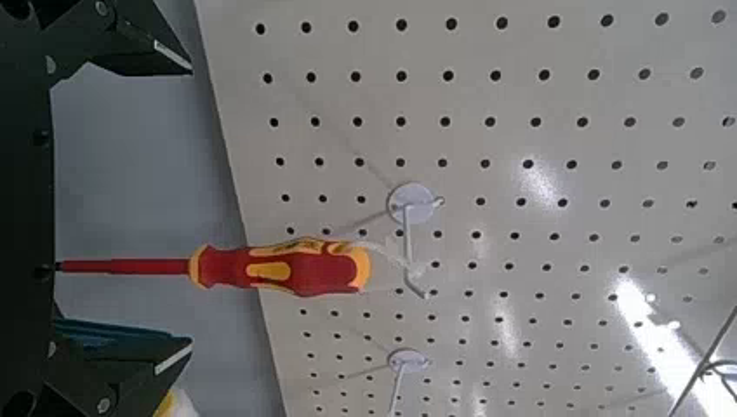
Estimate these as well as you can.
The distance from the camera to the screwdriver at 245,270 is 0.206 m.
Measured from the camera, the surface at 371,219 is 0.289 m away.
The distance between the lens and the surface at 263,214 is 0.296 m.
The surface at 584,344 sits 0.333 m from the camera.
The Euclidean distance from the screwdriver at 245,270 to the surface at 263,214 measures 0.096 m.
